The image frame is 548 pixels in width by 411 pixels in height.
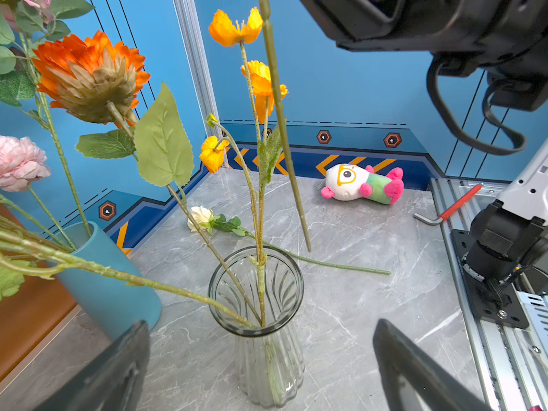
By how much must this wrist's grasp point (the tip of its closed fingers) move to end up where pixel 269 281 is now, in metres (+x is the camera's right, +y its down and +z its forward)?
(-0.001, 0.036, 0.184)

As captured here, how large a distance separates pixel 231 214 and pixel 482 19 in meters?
0.622

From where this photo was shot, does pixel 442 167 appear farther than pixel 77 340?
Yes

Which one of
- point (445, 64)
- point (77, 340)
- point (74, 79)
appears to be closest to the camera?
point (445, 64)

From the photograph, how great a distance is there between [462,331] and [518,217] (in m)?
0.188

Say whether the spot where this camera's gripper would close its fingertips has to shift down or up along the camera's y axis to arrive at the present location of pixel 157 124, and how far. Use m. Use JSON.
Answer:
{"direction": "up", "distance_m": 0.124}

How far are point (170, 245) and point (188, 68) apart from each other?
528mm

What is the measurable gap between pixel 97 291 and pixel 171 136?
10.06 inches

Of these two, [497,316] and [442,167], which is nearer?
[497,316]

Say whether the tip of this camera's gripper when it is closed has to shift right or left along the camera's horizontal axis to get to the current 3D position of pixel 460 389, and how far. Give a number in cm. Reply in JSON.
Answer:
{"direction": "right", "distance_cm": 5.7}

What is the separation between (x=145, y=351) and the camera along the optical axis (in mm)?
85

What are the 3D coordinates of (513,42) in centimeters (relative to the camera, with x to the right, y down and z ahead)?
(8.3, -5.3, 8.3)

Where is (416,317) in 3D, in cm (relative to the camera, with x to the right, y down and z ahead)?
(24.7, 18.1, 41.8)

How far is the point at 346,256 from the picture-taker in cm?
52.3

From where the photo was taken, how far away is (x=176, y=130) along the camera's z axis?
243 millimetres

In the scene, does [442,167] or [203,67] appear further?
[203,67]

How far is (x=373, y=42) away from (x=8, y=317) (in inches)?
25.85

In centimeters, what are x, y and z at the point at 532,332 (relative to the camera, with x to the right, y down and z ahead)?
(40.5, 18.6, 38.9)

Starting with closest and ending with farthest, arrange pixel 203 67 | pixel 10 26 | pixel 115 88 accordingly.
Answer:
pixel 115 88, pixel 10 26, pixel 203 67

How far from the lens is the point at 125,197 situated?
581mm

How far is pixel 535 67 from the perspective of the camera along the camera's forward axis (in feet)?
0.434

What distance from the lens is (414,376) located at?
7.9cm

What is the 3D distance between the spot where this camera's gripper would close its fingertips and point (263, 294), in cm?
18.9

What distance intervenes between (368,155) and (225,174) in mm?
488

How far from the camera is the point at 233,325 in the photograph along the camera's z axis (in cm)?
21.6

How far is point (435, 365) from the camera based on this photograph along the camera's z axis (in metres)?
0.075

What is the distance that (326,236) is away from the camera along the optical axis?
0.571 meters
